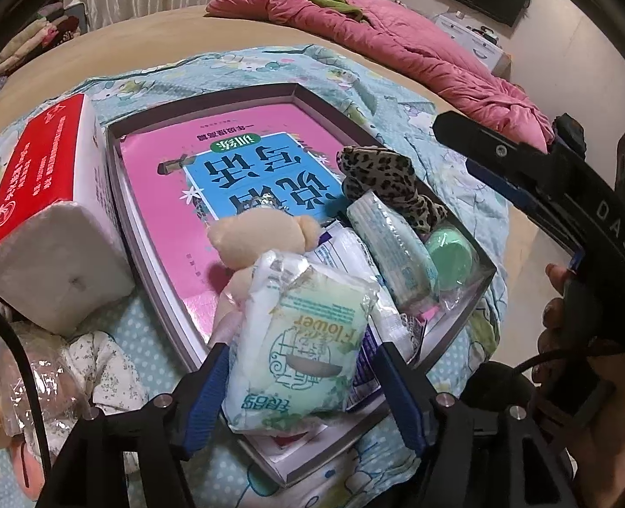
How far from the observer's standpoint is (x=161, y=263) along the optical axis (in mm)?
152

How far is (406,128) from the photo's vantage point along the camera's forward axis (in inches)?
13.56

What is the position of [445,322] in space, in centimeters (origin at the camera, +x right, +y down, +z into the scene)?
(9.4, 4.6, 16.7)

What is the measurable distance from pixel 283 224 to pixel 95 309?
132 mm

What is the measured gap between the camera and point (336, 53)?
1.434ft

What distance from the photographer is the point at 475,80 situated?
1.736 feet

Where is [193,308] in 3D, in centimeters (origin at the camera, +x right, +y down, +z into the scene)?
(-7.0, 3.1, 14.3)

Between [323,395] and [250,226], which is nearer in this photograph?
[323,395]

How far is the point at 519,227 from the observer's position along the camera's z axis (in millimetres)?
321

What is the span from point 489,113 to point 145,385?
2.561 ft

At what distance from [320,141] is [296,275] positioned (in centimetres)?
20.5

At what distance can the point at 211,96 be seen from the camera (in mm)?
233

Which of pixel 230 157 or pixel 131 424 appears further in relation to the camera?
pixel 230 157

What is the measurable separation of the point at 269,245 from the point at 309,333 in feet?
0.173

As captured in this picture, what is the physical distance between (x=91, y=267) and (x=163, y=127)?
0.176 m

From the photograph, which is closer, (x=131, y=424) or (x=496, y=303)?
(x=131, y=424)

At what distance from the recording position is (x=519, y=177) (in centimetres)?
8.4

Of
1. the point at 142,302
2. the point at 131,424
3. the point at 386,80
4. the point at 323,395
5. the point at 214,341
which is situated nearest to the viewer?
the point at 131,424

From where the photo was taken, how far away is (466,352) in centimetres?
17.4

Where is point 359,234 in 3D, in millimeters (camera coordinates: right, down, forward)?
(29, -12, 162)

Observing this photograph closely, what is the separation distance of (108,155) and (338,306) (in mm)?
209

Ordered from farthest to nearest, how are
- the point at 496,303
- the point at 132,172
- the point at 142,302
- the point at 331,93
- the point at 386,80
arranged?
the point at 386,80, the point at 331,93, the point at 496,303, the point at 132,172, the point at 142,302

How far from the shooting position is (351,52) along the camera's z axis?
22.75 inches
